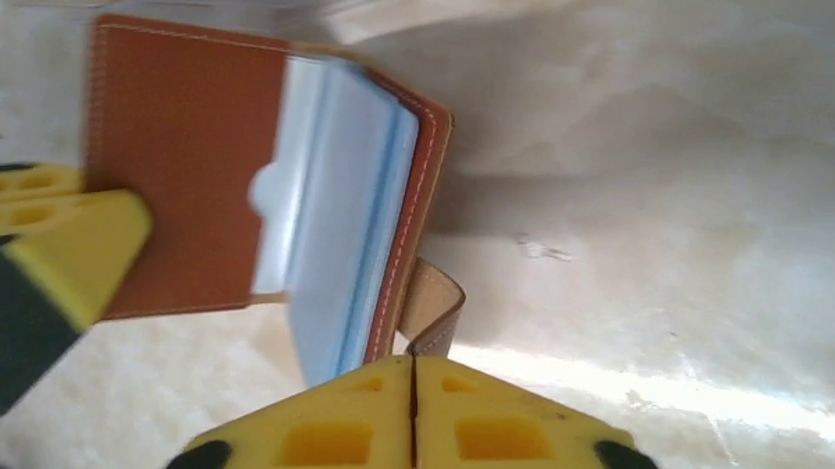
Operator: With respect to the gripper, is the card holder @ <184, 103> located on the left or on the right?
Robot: left
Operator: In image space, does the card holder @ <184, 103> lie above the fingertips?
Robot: yes
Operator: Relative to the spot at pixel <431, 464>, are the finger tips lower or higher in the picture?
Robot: higher
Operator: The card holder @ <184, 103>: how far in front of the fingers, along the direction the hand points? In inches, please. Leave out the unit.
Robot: 3.7
